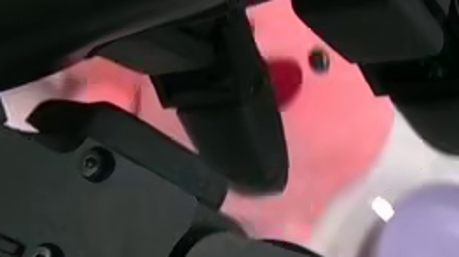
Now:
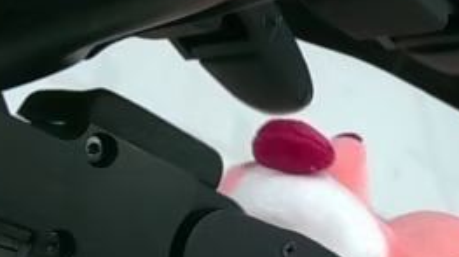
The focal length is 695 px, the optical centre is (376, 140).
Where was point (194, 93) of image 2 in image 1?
hidden
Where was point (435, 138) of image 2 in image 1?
out of view
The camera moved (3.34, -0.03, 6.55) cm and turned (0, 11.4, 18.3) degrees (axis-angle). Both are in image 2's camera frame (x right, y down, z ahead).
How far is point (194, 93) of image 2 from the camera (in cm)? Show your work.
In image 1: hidden, so can't triangulate
Depth by eye ≈ 44.4 cm
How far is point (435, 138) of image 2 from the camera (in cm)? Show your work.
In image 1: out of view, so can't triangulate
Depth by eye ≈ 61.4 cm
